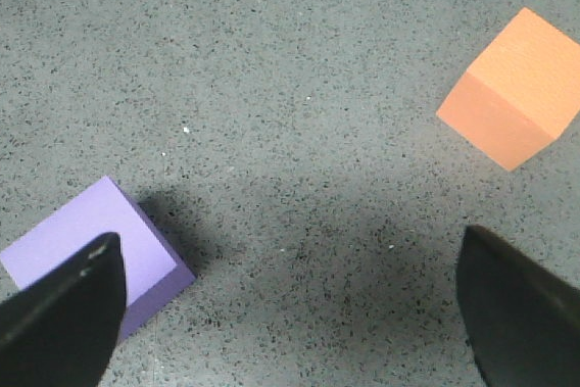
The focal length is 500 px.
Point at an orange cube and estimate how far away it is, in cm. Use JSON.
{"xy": [514, 101], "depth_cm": 27.7}
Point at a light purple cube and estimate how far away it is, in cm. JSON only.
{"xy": [157, 275], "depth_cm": 23.7}
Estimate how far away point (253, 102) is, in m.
0.34
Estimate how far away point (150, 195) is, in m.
0.31
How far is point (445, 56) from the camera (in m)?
0.36
